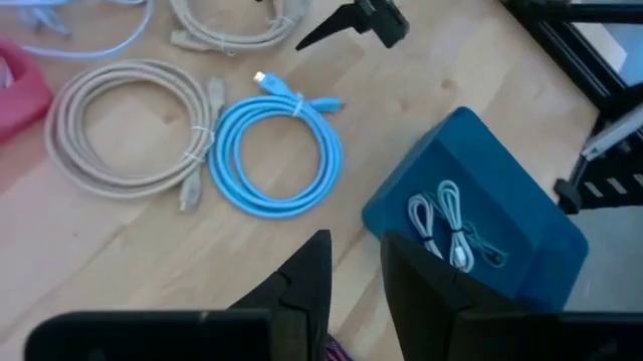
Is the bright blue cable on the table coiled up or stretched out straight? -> Coiled up
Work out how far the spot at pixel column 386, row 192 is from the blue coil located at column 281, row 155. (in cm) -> 12.7
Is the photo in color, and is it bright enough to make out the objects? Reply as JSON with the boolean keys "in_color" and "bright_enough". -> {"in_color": true, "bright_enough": true}
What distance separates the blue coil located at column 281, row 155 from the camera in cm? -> 37.9
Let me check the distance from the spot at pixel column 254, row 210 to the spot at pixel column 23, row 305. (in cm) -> 21.4
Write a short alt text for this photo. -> Coiled cables and a blue bin on a wooden table
